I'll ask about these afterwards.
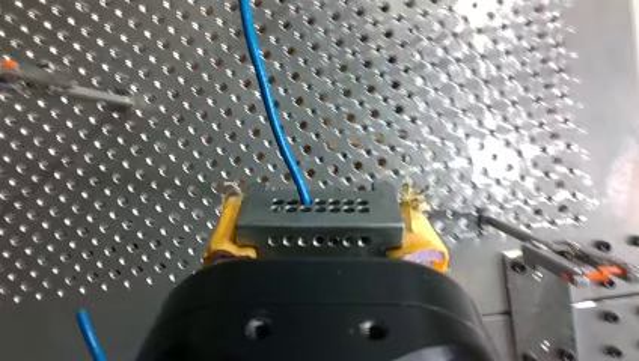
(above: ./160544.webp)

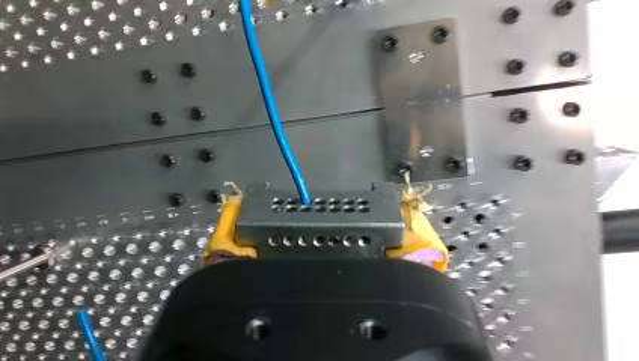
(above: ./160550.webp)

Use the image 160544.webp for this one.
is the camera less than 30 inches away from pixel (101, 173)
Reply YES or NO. YES
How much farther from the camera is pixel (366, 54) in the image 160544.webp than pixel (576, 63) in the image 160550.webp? 3.7 inches
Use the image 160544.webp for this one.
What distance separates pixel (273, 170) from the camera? About 14.8 inches
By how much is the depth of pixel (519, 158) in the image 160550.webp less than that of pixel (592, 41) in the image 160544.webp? 2.8 inches
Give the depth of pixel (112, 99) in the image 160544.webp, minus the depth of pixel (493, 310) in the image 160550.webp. 2.0 inches
